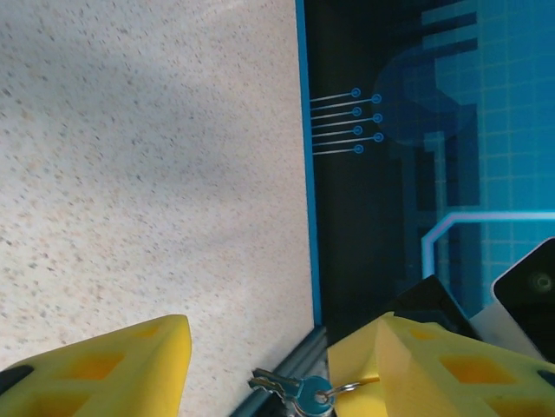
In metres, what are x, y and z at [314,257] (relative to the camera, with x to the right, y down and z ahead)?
(0.076, 0.102, 0.695)

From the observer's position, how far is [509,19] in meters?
0.542

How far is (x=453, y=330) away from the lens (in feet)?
0.536

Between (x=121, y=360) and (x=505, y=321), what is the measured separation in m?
0.163

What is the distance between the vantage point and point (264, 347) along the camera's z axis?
49.3 cm

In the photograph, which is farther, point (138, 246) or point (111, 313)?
point (138, 246)

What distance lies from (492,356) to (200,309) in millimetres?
342

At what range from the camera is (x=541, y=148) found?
53.4 centimetres

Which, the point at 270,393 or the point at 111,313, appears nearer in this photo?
the point at 111,313

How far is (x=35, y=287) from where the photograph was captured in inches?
8.90

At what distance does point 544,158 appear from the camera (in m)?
0.533

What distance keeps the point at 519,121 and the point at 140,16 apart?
57.3 cm

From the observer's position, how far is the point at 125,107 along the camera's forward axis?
0.967ft

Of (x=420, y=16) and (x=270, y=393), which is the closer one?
(x=270, y=393)

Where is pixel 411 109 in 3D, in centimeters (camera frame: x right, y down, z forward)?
(24.7, -18.2, 61.9)

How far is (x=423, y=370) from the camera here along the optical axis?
63 millimetres

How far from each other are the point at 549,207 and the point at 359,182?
12.17 inches
